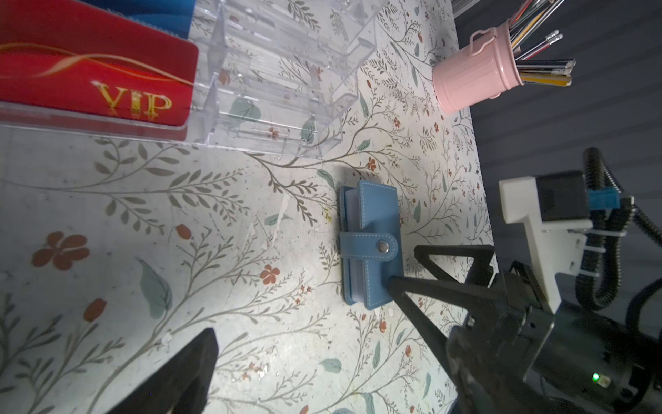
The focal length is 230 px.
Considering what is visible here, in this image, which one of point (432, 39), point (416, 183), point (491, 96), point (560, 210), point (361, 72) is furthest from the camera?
point (432, 39)

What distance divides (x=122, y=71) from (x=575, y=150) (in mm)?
696

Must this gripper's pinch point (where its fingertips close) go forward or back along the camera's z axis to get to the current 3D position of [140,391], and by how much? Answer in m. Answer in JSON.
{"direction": "back", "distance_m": 0.031}

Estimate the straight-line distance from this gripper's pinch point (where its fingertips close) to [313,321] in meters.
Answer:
0.104

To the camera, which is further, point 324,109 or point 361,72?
point 361,72

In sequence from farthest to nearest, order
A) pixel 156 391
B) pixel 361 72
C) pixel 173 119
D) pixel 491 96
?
pixel 491 96
pixel 361 72
pixel 173 119
pixel 156 391

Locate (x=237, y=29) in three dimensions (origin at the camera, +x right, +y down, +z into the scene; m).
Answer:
(-0.072, -0.127, 0.178)

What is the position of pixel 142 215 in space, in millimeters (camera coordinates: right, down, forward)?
(-103, 4, 127)

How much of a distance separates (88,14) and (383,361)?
0.991ft

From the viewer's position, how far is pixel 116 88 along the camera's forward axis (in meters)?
0.107

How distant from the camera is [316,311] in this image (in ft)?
0.636

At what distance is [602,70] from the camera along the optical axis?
0.439 m

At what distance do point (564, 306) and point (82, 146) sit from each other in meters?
0.317

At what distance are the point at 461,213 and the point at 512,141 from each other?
265 mm

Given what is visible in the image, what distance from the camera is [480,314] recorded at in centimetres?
15.1

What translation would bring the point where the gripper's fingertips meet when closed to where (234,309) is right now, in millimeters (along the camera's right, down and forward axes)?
(-63, 12, 58)

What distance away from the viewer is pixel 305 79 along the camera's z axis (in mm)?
218

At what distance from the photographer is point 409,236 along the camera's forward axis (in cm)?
30.3

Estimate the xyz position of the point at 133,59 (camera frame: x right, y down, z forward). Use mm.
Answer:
(-87, -61, 102)

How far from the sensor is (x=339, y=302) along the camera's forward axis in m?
0.211

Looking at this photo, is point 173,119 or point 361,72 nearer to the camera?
point 173,119

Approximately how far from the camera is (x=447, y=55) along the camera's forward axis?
487 millimetres

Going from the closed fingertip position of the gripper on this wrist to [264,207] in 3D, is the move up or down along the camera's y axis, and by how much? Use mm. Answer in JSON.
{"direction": "up", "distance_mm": 51}

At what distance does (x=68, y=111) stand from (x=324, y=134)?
0.166 m

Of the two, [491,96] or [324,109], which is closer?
[324,109]

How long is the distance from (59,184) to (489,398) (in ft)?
0.627

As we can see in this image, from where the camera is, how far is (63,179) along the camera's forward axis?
10.9 cm
